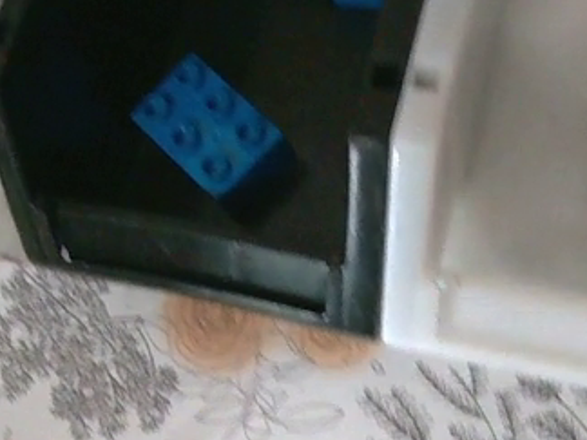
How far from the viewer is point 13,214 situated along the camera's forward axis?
0.228 m

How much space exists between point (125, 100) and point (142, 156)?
2.1 centimetres

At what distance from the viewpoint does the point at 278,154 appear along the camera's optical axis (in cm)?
24.3

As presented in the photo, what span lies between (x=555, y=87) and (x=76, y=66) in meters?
0.158

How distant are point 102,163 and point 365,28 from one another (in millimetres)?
106

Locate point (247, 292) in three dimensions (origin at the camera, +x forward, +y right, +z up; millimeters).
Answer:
(212, -14, -22)

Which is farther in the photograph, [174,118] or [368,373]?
[174,118]

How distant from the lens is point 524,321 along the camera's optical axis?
0.184 meters

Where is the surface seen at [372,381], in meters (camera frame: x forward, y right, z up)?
(0.226, 0.026, -0.053)

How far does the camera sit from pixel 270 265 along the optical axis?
205 millimetres

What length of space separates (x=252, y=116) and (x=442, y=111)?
0.303 feet

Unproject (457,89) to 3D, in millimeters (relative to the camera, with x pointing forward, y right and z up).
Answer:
(178, 41, 32)

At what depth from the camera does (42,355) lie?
0.854 feet

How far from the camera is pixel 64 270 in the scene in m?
0.235

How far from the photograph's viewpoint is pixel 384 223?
17.8 centimetres

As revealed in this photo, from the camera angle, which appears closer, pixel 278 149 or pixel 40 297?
pixel 278 149

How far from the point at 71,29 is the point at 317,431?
0.495 feet

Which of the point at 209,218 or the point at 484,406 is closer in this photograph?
the point at 484,406

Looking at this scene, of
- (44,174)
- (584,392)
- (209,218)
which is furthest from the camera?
(209,218)

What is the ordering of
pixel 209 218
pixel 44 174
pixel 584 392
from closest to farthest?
pixel 584 392 → pixel 44 174 → pixel 209 218

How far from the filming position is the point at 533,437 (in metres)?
0.208

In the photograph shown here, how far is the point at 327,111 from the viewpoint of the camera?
25.5cm

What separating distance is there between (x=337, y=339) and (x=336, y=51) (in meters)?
0.104
